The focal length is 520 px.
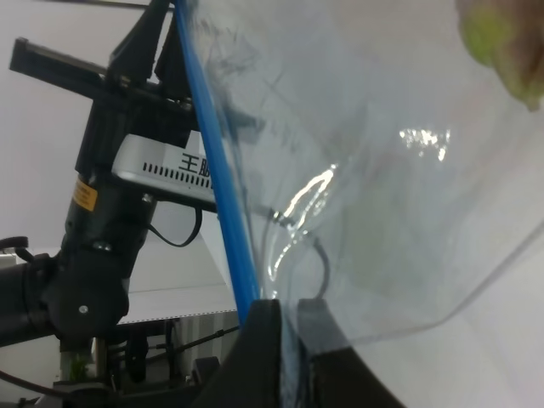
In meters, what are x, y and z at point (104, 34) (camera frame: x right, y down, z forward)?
(-0.249, -0.251, 0.770)

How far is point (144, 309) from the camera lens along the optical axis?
1411 mm

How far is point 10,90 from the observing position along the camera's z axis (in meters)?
0.77

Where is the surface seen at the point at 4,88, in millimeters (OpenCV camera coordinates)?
(-397, -171, 771)

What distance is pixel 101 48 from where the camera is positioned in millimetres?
775

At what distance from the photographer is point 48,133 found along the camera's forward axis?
83.4cm

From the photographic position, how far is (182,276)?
136.3cm

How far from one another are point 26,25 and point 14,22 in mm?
17

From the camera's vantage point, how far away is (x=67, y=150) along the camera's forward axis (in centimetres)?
86.3

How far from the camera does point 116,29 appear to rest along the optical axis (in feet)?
2.54

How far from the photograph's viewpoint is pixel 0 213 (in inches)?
36.97

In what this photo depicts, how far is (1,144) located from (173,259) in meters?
0.57

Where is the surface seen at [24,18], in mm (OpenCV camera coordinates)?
(-354, -264, 741)

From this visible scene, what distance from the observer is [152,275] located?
1348mm
